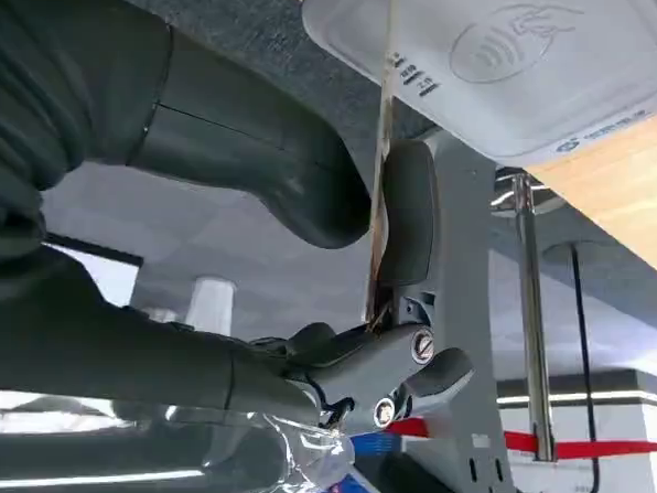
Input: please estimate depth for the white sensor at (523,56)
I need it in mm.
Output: Around 147 millimeters.
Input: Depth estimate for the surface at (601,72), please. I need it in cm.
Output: Around 14.8 centimeters.
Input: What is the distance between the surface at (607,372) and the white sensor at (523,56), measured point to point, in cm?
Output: Around 524.2 centimeters.
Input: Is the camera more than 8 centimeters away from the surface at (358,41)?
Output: Yes.
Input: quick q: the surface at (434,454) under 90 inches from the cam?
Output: Yes.
